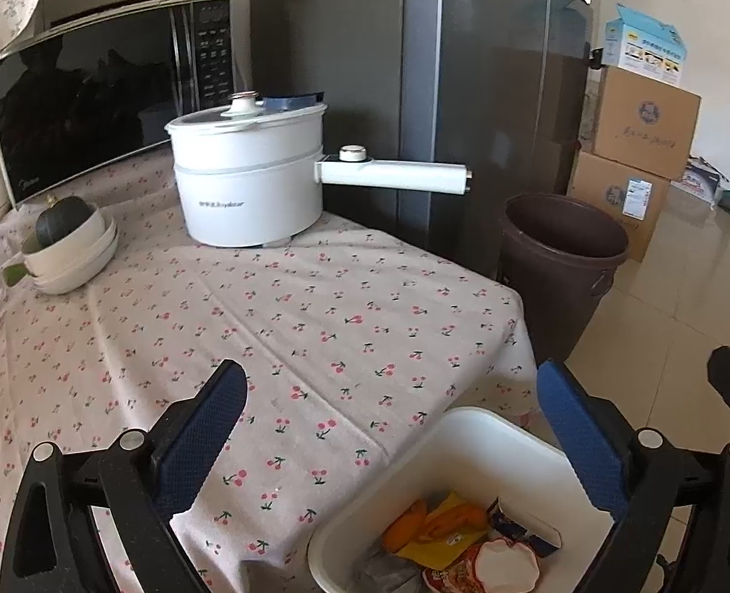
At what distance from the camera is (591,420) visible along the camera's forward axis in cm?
7.2

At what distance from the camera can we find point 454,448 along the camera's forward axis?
358 millimetres

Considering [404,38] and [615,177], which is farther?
[615,177]

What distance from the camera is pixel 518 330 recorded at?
14.70 inches

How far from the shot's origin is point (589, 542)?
0.256 metres

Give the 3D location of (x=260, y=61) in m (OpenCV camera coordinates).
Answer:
(-0.276, -0.578, 0.755)

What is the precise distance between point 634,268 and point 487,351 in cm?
98.9

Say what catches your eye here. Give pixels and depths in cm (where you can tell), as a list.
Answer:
- tablecloth (276, 327): 35.9 cm
- small white bin (478, 446): 34.9 cm
- white electric pot (252, 178): 41.6 cm
- microwave (98, 89)

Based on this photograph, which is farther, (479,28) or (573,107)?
(573,107)

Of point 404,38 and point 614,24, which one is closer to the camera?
point 404,38

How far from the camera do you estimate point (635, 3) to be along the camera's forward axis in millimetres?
1282

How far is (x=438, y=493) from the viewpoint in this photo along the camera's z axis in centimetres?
42.4

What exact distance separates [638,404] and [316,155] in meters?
0.771

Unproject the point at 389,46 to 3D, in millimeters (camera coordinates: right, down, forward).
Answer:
(33, -390, 476)

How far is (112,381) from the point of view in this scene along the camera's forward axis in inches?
11.74

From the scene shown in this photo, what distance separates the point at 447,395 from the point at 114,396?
0.313m

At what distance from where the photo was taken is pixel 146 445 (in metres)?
0.069

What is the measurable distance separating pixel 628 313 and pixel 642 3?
2.260 meters
